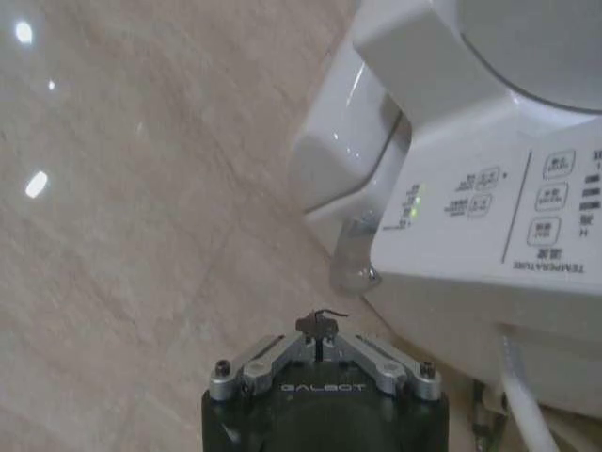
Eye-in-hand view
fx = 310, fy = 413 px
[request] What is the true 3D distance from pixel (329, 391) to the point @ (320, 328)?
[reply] 5.7 cm.
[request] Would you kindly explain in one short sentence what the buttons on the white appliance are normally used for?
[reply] They are normally pressed to control the appliance's settings.
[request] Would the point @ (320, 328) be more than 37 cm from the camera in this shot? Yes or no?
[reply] No.
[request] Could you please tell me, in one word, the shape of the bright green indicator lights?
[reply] Round
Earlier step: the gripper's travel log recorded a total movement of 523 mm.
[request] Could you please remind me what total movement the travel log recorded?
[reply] 523 mm
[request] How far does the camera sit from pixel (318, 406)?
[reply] 10.7 cm.
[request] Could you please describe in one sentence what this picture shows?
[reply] A dark robot gripper with metal fingers is over a beige, marble-look floor beside a white electronic toilet with a control panel.
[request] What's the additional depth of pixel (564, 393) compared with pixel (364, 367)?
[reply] 12.6 cm.
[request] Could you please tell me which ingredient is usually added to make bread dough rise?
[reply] Yeast
